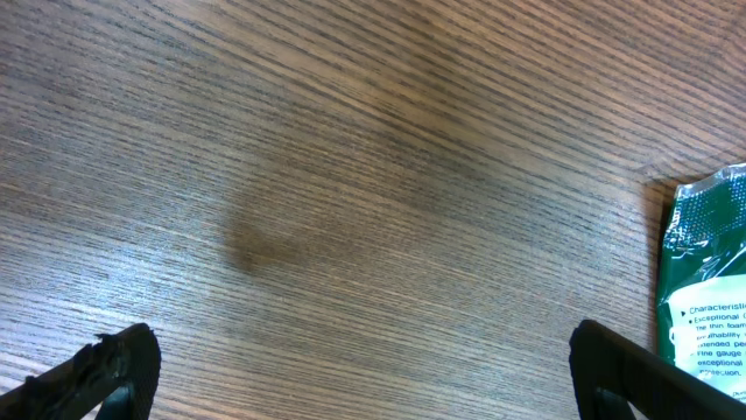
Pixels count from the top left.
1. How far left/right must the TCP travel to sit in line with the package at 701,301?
right: 0.125 m
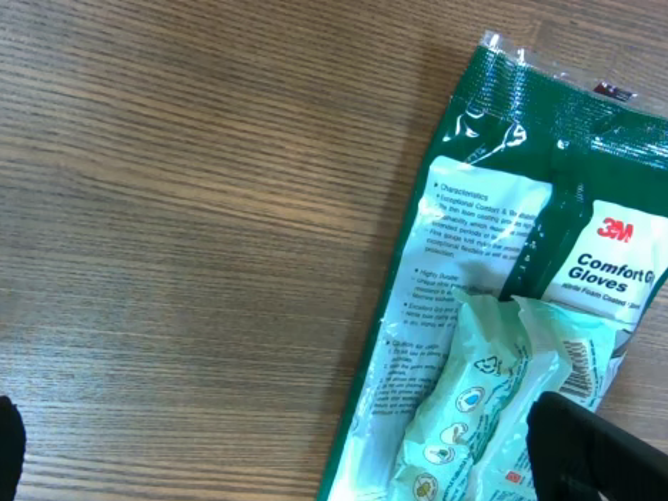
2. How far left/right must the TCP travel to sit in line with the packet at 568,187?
right: 0.114 m
